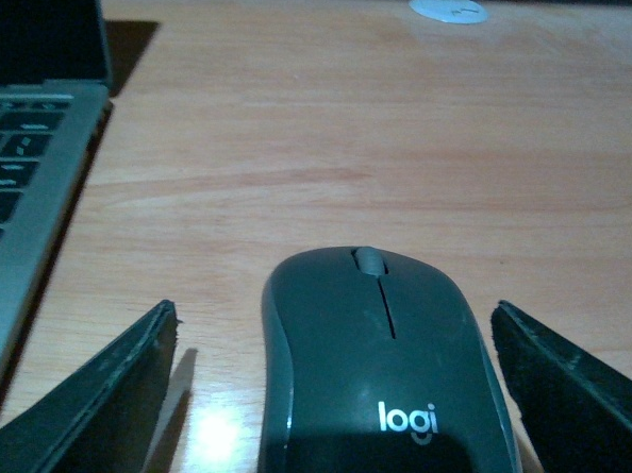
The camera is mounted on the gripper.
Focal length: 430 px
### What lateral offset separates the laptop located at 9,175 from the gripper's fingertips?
12.1 centimeters to the left

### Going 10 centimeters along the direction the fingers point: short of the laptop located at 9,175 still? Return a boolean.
False

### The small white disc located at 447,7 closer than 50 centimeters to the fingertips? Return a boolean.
True

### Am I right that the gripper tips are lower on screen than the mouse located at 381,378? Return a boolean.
False

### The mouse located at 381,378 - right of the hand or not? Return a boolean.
True

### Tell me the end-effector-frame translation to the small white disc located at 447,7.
12.7 centimeters to the right, 4.8 centimeters up, 35.1 centimeters forward

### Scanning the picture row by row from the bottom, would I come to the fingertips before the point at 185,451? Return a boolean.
False

